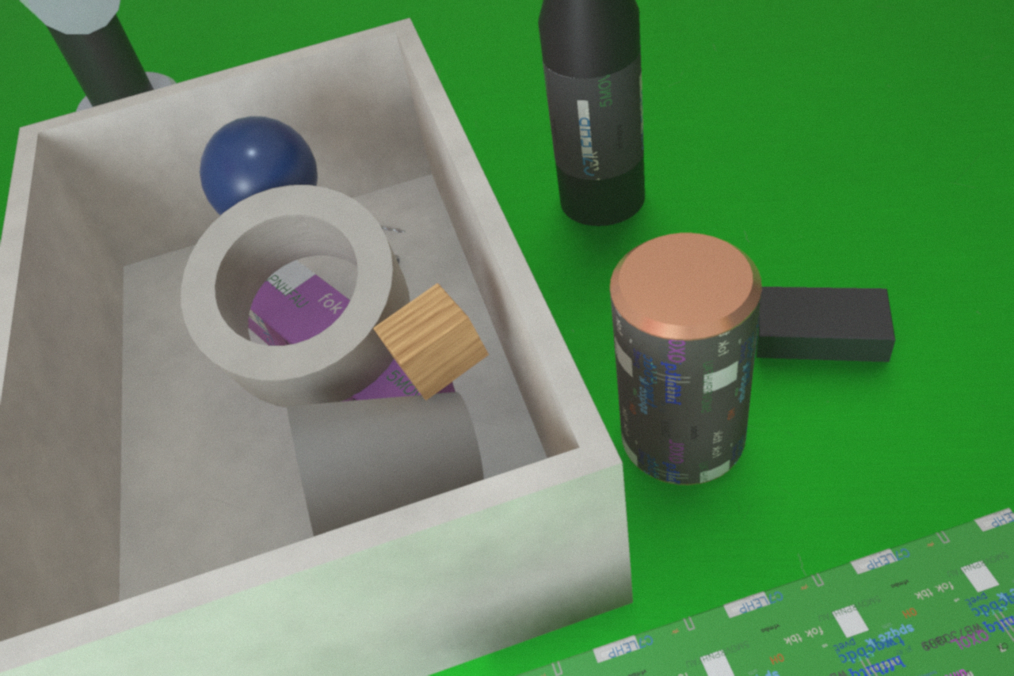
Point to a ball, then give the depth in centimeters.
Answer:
(253,161), 48.3 centimeters

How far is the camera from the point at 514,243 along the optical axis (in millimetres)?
421

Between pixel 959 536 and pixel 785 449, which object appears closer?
pixel 959 536

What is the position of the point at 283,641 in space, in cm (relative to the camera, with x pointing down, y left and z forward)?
(12.1, 8.9, 35.0)

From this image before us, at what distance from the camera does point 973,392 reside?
470 mm

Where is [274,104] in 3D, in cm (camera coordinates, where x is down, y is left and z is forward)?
(-15.6, 15.5, 58.6)

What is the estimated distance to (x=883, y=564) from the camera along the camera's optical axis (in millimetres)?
356

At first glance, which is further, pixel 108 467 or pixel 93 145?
pixel 93 145

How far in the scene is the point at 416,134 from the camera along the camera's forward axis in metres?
0.634

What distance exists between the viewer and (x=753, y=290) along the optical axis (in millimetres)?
378

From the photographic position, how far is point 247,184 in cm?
48.5

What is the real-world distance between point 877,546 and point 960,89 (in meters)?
0.393

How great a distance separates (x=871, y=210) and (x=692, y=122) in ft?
0.509

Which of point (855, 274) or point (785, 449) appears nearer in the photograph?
point (785, 449)

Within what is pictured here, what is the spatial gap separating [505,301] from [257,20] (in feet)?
1.920

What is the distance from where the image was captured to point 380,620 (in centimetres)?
36.1

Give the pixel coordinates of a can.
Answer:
(684, 355)

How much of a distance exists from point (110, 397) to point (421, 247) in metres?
0.220

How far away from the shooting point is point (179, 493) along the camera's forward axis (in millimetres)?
496
